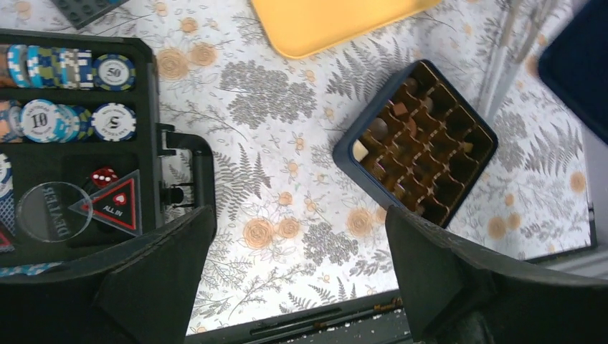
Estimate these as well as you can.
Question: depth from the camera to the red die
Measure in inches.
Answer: 12.2 in

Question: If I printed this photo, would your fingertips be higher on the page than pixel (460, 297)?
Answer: Yes

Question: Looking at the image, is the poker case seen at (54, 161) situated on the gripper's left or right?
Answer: Left

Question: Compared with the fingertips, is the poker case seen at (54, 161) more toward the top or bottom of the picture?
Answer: Top

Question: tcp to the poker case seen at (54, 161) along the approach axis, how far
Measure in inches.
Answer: 4.6 in

